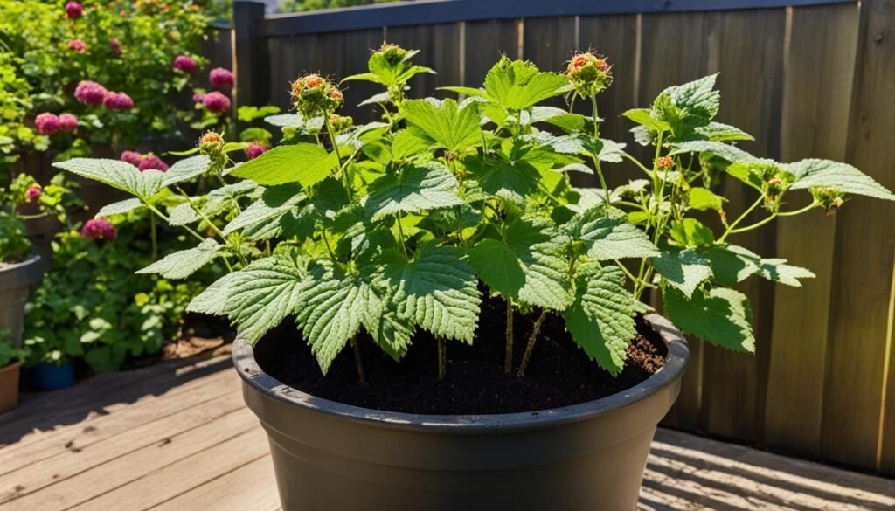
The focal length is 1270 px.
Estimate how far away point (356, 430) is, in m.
1.20
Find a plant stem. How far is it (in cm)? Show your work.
Pixel: (597, 155)
Edges: (592, 96), (607, 206)
Span in pixels = sqrt((607 - 592)^2 + (206 - 96)^2) = 111 px
True span ≈ 11.7 cm
Depth = focal length * true span / span in pixels = 1270 * 11.7 / 111 = 133.9 cm
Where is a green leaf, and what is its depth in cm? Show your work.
Pixel: (256, 294)
Edges: (187, 309), (306, 278)
Span in pixels = sqrt((306 - 187)^2 + (309 - 278)^2) = 123 px
True span ≈ 11.8 cm
Depth = focal length * true span / span in pixels = 1270 * 11.8 / 123 = 121.8 cm
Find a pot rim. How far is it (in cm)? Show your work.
Pixel: (473, 422)
Edges: (251, 386), (680, 375)
Span in pixels = sqrt((680 - 251)^2 + (386 - 375)^2) = 429 px
True span ≈ 41.0 cm
Depth = focal length * true span / span in pixels = 1270 * 41.0 / 429 = 121.4 cm
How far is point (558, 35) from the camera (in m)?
2.00
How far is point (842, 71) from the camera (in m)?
1.75
